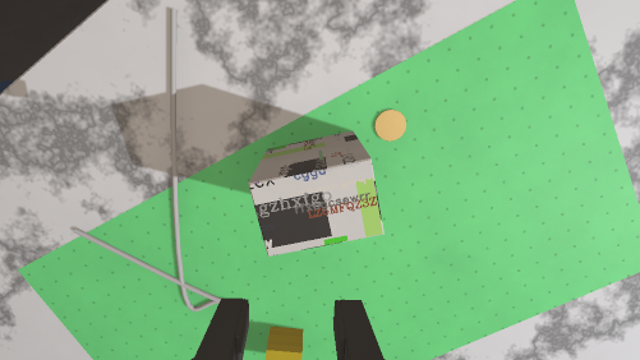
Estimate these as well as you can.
- Fingertips: closer than 11 inches to the block @ [284, 354]?
- yes
- how much to nudge the hand left or right for the box @ [316, 194]
Use inches. Tell me briefly.
- Something like 0.5 inches to the right.
- For the fingers to point straight at the coin @ [390, 125], how much horizontal and vertical travel is needed (inches)? Tell me briefly.
- The move is 2.8 inches to the right and 1.4 inches up.
- How far is the point at [73, 190] laterally from where the fingertips are (inches)? Tell me briefly.
- Probably 7.1 inches to the left.
- As viewed from the wrist camera, by how much is the point at [118, 138] above or below the gripper's line (inches)? Tell me briefly.
- 1.0 inches up relative to the gripper axis.
